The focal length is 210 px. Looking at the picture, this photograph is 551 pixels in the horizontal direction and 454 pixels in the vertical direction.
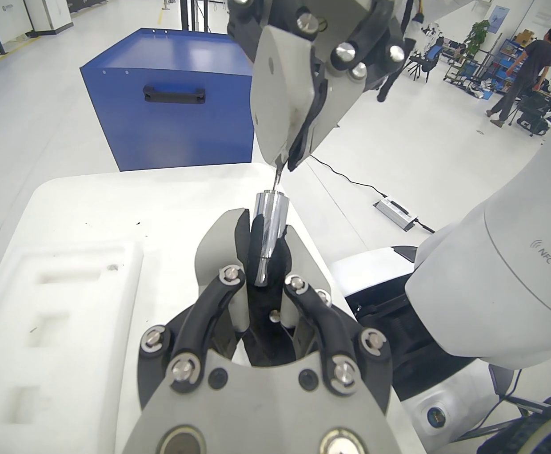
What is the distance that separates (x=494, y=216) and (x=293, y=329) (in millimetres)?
339

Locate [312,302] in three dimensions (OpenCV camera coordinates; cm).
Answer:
(1.4, 2.9, 8.2)

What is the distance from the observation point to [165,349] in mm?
64

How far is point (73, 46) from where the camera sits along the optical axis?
299.9cm

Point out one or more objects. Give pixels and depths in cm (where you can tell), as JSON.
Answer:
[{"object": "chrome cylinder", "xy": [268, 234], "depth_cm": 11.8}, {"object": "key", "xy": [277, 175]}]

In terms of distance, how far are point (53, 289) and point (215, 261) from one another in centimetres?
37.2

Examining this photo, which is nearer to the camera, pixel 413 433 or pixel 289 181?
pixel 413 433

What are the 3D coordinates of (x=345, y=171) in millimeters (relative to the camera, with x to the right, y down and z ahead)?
(608, -486, 1875)

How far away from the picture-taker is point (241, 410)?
0.163 feet

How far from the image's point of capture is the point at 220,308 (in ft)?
0.258

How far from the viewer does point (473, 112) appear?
399.0 centimetres

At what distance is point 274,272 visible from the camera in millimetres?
109

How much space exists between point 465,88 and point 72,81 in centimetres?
720.9

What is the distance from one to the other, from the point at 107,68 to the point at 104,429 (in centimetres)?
65.3

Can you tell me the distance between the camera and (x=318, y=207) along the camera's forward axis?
151.1cm

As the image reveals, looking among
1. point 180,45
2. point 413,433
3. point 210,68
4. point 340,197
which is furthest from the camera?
point 340,197

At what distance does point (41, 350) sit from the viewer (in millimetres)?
233

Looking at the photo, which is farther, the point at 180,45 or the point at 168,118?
the point at 180,45
